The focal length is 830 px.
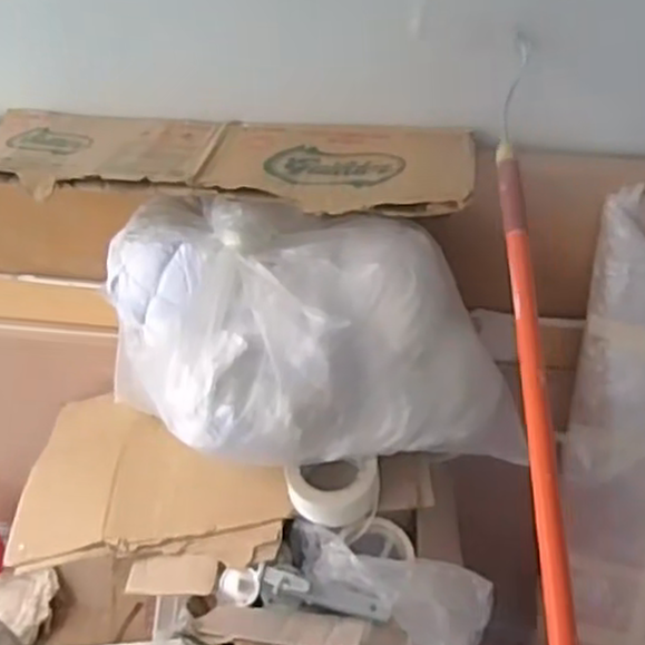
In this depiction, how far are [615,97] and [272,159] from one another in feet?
1.828

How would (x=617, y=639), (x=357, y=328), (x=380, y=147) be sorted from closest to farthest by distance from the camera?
(x=357, y=328)
(x=380, y=147)
(x=617, y=639)

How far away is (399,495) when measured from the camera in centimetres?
107.5

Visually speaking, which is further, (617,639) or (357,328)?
(617,639)

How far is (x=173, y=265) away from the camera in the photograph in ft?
3.407

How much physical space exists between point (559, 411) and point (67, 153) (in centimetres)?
77.1

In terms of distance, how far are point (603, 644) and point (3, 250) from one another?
1.128m

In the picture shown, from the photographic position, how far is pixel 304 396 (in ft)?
3.065

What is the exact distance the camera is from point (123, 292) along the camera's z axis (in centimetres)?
106.1

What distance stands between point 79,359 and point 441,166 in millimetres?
826

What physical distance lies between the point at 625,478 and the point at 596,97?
1.823ft

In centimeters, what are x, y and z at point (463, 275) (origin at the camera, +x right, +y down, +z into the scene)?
(20.0, -6.9, 120.2)

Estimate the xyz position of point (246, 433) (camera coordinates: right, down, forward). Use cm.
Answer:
(-8.4, 11.9, 93.0)

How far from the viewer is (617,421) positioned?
3.954 ft

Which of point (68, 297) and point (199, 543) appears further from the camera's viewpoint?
point (68, 297)

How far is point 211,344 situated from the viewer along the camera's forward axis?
955 mm

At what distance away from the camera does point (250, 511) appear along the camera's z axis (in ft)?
3.577

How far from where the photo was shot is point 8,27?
4.110 ft

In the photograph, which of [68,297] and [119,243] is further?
[68,297]

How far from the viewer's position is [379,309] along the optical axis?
96.7cm

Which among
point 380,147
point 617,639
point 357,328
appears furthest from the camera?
point 617,639

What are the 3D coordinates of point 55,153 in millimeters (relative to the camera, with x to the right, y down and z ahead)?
(-348, -220, 1049)

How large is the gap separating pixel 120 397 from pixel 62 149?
0.410 meters
